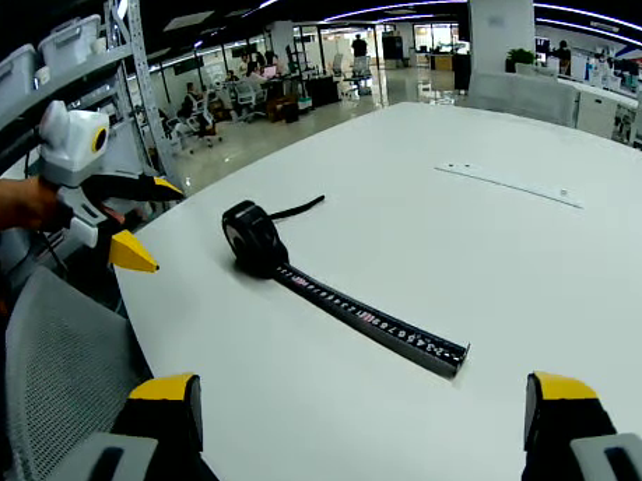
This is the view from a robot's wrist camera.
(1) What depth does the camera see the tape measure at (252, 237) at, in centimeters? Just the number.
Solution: 34.5
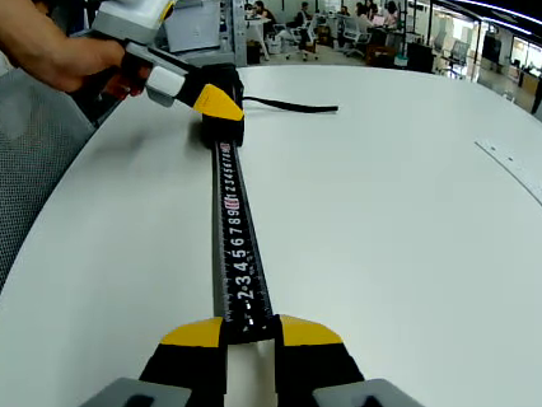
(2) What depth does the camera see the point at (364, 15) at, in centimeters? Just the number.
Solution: 404.3
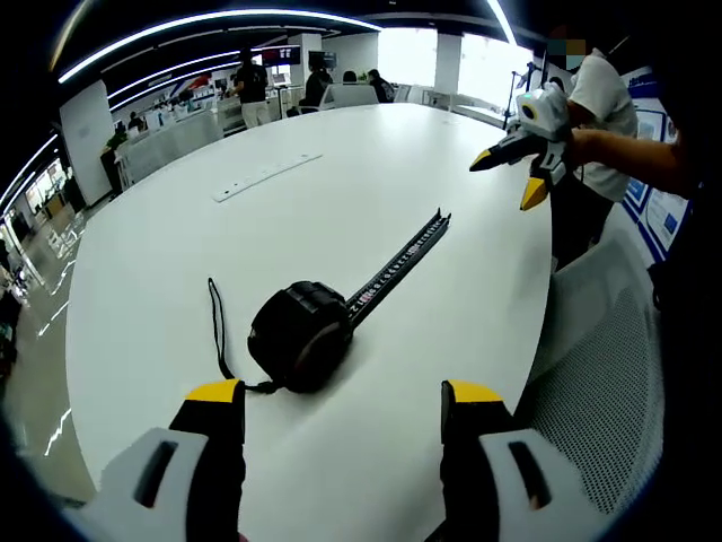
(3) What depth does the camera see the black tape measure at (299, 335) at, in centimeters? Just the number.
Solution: 15.0
